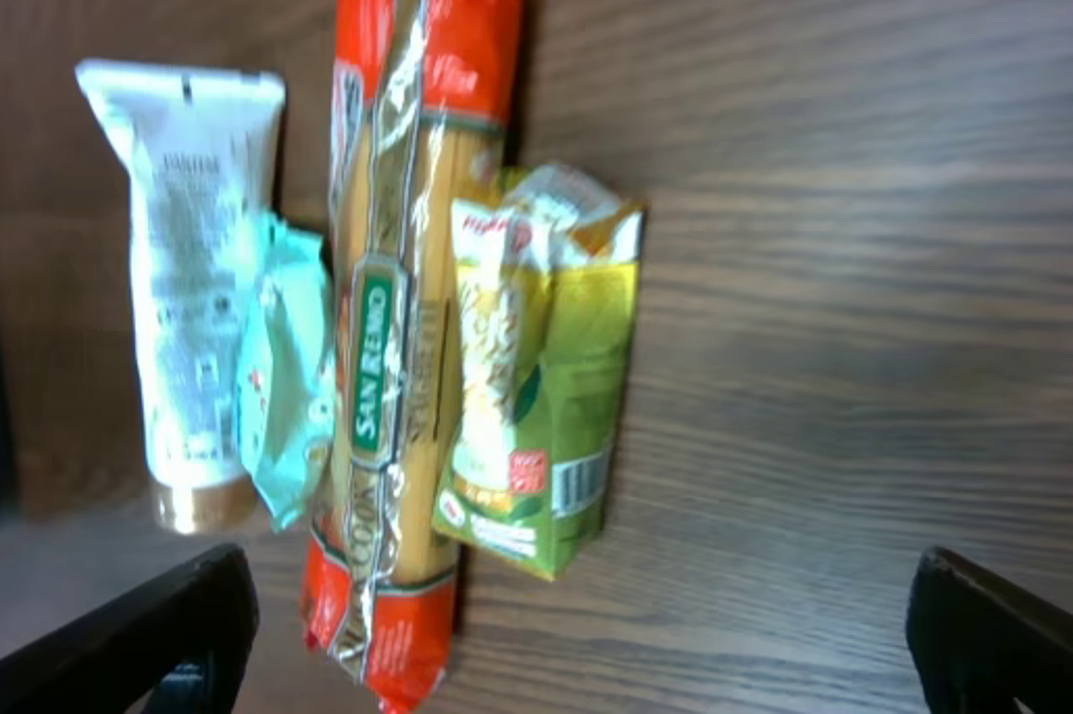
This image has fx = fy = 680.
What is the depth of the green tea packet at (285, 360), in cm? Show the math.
Actual size ~ 12.6 cm
Opposite edges: (285, 225), (285, 527)
Size in the image = 527 - 225 = 302 px
Depth = focal length * actual size / size in the image = 680 * 12.6 / 302 = 28.4 cm
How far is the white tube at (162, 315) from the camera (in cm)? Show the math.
Actual size ~ 18.1 cm
Opposite edges: (150, 471), (182, 67)
Size in the image = sqrt((182 - 150)**2 + (471 - 67)**2) = 405 px
Depth = focal length * actual size / size in the image = 680 * 18.1 / 405 = 30.4 cm
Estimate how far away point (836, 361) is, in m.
0.216
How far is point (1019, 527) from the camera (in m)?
0.198
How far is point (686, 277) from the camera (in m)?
0.234
